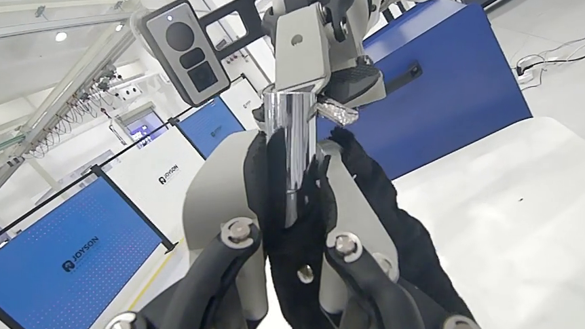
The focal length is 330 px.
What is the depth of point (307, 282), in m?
0.106
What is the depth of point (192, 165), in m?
4.580
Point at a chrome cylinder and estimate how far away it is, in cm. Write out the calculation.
Pixel: (291, 112)
Endpoints: (290, 91), (290, 226)
Size in the image = 226 − 91 = 135 px
Real size ≈ 4.9 cm
Distance from the camera = focal length × real size / size in the image = 330 × 4.9 / 135 = 12.0 cm
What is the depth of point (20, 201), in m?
4.969
